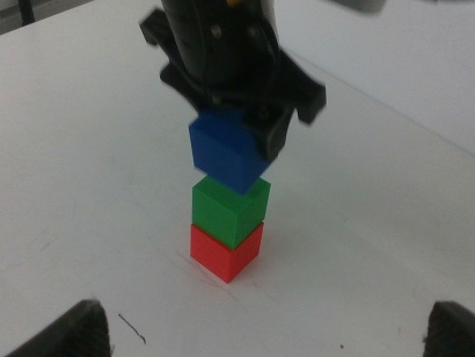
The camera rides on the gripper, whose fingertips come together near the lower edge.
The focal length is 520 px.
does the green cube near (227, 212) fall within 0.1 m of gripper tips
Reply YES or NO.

NO

